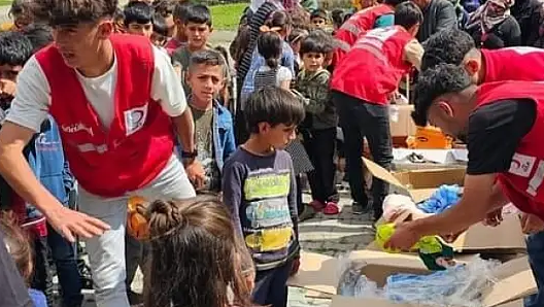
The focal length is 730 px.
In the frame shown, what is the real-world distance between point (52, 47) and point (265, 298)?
155cm

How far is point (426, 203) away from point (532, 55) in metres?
1.17

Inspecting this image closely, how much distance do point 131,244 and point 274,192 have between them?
4.22 feet

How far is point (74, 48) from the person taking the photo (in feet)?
10.2

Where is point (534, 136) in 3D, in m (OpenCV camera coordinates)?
(0.98, -0.06, 2.72)

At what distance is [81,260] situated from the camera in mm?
5045

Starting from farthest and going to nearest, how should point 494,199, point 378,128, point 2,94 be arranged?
point 378,128, point 2,94, point 494,199

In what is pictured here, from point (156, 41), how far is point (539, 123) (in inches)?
175

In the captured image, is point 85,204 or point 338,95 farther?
point 338,95

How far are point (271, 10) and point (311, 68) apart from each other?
3.83 ft

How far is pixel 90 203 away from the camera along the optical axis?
3.52 m

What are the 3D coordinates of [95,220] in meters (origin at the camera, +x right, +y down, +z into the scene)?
(-0.75, 0.29, 3.07)

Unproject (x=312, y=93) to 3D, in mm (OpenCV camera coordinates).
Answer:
(328, -485, 5850)

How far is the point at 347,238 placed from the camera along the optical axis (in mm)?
5620

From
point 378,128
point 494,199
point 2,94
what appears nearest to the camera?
point 494,199

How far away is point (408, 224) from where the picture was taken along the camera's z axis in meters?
3.13

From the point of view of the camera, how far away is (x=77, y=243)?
15.7 feet

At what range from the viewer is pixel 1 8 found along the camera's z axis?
26539mm

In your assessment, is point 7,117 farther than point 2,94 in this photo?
No

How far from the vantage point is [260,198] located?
3489 millimetres

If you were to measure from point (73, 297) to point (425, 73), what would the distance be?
8.02 feet

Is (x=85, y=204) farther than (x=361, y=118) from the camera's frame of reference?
No

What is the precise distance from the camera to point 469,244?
14.1ft
